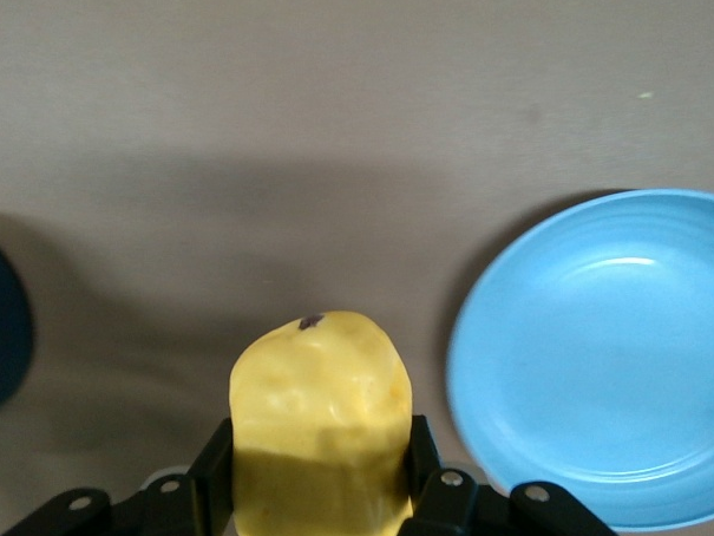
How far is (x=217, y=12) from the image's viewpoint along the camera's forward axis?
25.3 centimetres

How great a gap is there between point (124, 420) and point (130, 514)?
23.9 cm

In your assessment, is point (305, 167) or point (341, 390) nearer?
point (341, 390)

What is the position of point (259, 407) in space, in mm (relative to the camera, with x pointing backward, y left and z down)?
(-128, 28, 39)

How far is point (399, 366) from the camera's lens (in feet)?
0.465

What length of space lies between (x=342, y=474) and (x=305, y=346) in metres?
0.036

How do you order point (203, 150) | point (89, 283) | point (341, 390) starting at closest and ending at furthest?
point (341, 390) → point (203, 150) → point (89, 283)

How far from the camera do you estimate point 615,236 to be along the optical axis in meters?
0.244

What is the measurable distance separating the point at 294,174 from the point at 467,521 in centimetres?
21.1

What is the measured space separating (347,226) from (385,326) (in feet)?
0.213

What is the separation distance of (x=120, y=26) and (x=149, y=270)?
0.144m

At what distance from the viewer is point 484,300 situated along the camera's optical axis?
0.250m

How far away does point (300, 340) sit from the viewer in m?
0.133

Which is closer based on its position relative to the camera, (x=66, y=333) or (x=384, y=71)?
(x=384, y=71)

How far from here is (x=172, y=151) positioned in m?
0.272

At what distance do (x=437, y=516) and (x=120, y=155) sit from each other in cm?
27.1

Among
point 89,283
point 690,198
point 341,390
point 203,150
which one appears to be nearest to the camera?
point 341,390

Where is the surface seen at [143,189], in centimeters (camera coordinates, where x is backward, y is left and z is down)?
(-27.9, 13.1, -4.8)

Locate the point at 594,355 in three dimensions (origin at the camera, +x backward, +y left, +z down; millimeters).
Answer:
(-260, -135, 50)

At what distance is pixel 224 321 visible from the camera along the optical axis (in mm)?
291

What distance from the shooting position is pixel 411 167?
0.258 metres

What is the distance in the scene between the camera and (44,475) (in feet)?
1.094

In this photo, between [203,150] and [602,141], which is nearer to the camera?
[602,141]
